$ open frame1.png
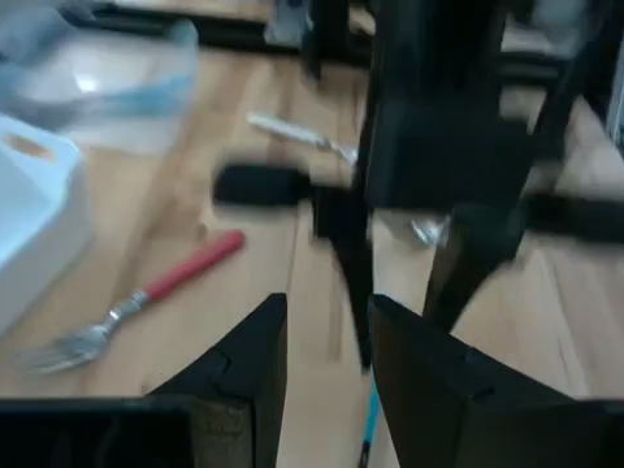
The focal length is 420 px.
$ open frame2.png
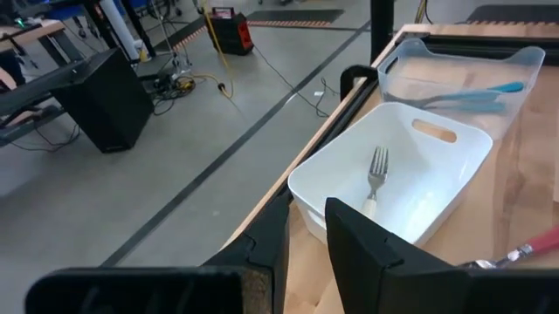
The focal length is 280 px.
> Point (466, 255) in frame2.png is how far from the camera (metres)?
0.290 meters
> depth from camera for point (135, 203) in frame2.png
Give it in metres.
1.680 meters
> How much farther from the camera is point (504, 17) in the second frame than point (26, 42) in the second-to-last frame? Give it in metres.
1.942 meters
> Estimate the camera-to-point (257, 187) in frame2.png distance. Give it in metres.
1.584 meters
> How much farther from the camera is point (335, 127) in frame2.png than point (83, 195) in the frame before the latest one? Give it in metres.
0.152 meters
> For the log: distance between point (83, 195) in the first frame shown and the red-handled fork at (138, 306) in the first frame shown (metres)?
0.094 meters
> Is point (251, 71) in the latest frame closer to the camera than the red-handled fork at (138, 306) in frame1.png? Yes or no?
no
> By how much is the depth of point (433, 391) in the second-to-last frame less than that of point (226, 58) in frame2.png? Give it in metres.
2.965 meters
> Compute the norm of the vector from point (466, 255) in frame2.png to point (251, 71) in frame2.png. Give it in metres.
2.628 meters
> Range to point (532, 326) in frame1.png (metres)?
0.333 meters
